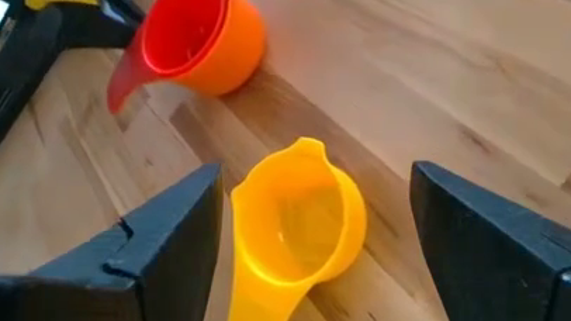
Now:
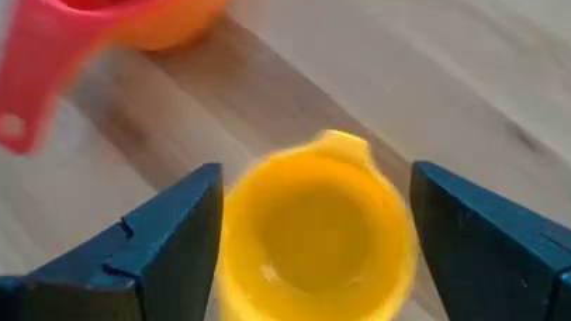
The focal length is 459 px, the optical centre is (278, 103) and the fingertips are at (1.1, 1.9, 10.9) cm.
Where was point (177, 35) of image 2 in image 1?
[232, 84]
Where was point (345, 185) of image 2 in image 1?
[321, 177]
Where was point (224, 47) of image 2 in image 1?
[262, 89]
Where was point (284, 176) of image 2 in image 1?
[274, 172]
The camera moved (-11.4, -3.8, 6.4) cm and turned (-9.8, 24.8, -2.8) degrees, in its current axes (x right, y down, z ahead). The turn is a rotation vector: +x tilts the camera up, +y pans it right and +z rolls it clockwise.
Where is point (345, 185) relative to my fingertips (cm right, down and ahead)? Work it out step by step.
In image 1: (321, 177)
Lens distortion: small
Without the rotation = (321, 177) rotated by (9.8, -24.8, 2.8) degrees = (114, 96)
Parallax in x = 114 − 345 = -231 px
Pixels from centre = 114 − 278 = -164 px
Depth = (focal length × move right − pixels from centre × move ahead) / parallax = (459 × (-11.4) − (-164) × 6.4) / (-231) = (-5232.6 − (-1049.6)) / (-231) = -4183 / (-231) = 18.1 cm
Right of the camera = (x − centre x) × depth / focal length = (345 − 278) × 18.1 / 459 = 2.6 cm
Down from the camera = (y − centre y) × depth / focal length = (185 − 103) × 18.1 / 459 = 3.2 cm
Offset = (right, down, depth) − fingertips = (2.6, 3.2, 18.1) − (1.1, 1.9, 10.9) = (1.5, 1.3, 7.2) cm
Between the fingers? no
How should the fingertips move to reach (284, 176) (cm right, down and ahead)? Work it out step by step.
In image 1: (274, 172)
Lens distortion: small
Without the rotation = (274, 172) rotated by (9.8, -24.8, 2.8) degrees = (60, 89)
Parallax in x = 60 − 284 = -224 px
Pixels from centre = 60 − 278 = -218 px
Depth = (focal length × move right − pixels from centre × move ahead) / parallax = (459 × (-11.4) − (-218) × 6.4) / (-224) = (-5232.6 − (-1395.2)) / (-224) = -3837.4 / (-224) = 17.1 cm
Right of the camera = (x − centre x) × depth / focal length = (284 − 278) × 17.1 / 459 = 0.2 cm
Down from the camera = (y − centre y) × depth / focal length = (176 − 103) × 17.1 / 459 = 2.7 cm
Offset = (right, down, depth) − fingertips = (0.2, 2.7, 17.1) − (1.1, 1.9, 10.9) = (-0.9, 0.8, 6.2) cm
Between the fingers? no
